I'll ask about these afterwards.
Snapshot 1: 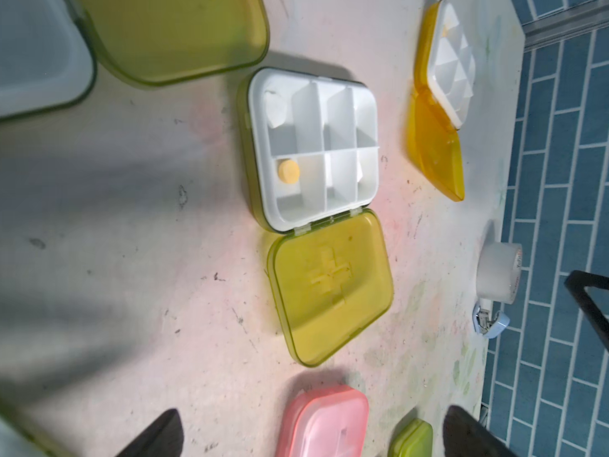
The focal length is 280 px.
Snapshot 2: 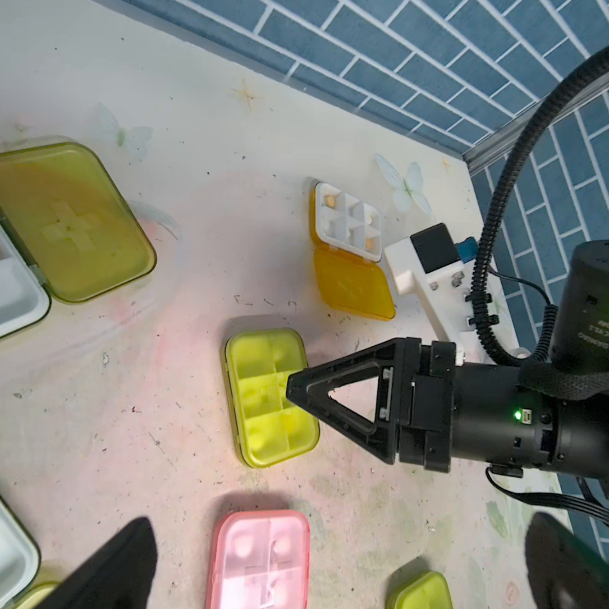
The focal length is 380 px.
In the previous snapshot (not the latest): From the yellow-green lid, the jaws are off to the right as seen in the photo.
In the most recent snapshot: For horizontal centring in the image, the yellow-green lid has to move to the right.
